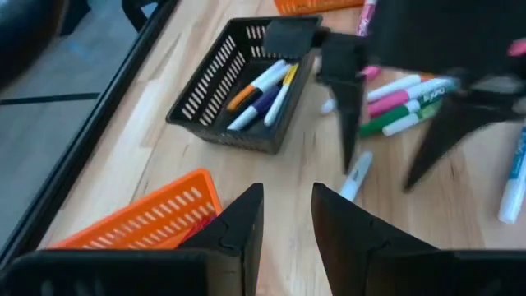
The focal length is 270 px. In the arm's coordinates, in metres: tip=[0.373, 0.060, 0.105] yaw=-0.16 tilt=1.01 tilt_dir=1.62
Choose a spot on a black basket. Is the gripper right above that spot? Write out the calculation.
Black basket: at (236, 61)
Spot straight below the gripper: (328, 261)
Error right in the picture ~ -0.074 m
Error up in the picture ~ 0.230 m
Picture right, in the arm's axes = (cos(yaw), sin(yaw)) = (cos(-0.16), sin(-0.16)) = (0.987, -0.159)
Picture up, in the arm's axes = (-sin(yaw), cos(yaw)) = (0.159, 0.987)
Move = error right * picture right + error up * picture up = -0.074 * (0.987, -0.159) + 0.230 * (0.159, 0.987) = (-0.036, 0.239) m
Goal = tip + move = (0.373, 0.060) + (-0.036, 0.239) = (0.337, 0.299) m
Length of the move = sqrt((-0.036)**2 + 0.239**2) = 0.242 m
Lined up (within 0.02 m)? 0.242 >= 0.02, so no
